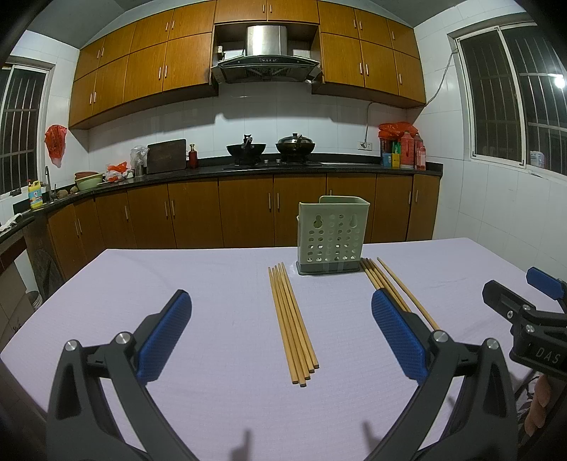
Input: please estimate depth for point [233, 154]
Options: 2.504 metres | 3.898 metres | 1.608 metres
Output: 1.608 metres
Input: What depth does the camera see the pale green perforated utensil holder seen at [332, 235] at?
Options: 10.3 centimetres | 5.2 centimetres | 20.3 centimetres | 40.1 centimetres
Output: 40.1 centimetres
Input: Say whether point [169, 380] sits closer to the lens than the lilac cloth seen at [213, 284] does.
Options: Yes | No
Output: Yes
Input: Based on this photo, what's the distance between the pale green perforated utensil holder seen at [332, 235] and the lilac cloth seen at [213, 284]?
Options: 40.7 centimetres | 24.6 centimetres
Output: 24.6 centimetres
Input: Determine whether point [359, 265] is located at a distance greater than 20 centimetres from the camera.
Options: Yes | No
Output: Yes
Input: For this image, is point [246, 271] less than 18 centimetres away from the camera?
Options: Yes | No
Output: No
